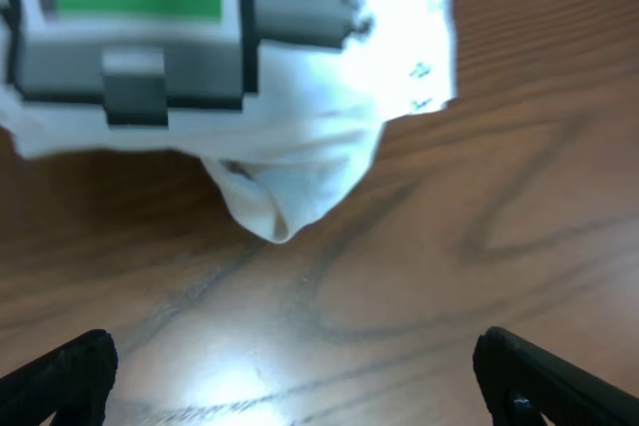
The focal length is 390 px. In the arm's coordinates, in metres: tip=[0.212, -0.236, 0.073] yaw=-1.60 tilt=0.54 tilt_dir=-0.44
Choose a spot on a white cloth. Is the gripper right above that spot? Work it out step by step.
White cloth: pixel (285, 153)
Where the gripper would land: (252, 292)
Gap right in the image ~ 0.009 m
Gap up in the image ~ 0.060 m
Image right, in the arm's axes = (cos(yaw), sin(yaw)) = (cos(-1.60), sin(-1.60)) = (-0.029, -1.000)
Image up, in the arm's axes = (-sin(yaw), cos(yaw)) = (1.000, -0.029)
Move = gap right * image right + gap up * image up = 0.009 * (-0.029, -1.000) + 0.060 * (1.000, -0.029) = (0.060, -0.011) m
Target = tip + move = (0.212, -0.236) + (0.060, -0.011) = (0.272, -0.247) m
Distance to move = sqrt(0.060**2 + (-0.011)**2) = 0.061 m
Lined up (within 0.02 m)? 0.061 >= 0.02, so no
